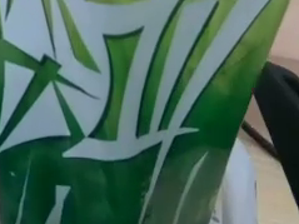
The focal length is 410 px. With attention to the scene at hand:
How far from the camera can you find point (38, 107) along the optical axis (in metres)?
0.073

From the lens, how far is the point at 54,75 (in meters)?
0.069

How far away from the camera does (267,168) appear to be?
0.263 metres

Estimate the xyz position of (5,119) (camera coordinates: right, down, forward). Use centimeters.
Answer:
(-2.8, 0.2, 7.5)

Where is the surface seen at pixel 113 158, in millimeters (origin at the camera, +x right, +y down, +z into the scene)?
(-7, 9, 77)

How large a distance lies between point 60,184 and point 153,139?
2.1 cm

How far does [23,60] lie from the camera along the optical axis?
0.069 metres

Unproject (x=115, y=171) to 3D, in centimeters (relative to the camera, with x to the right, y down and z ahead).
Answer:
(-0.7, 1.1, 7.8)

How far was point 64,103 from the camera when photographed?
7.2 cm

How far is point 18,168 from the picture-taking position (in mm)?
80

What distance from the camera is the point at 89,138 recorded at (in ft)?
0.246

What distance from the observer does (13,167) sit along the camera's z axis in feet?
0.264

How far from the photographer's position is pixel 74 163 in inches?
3.05
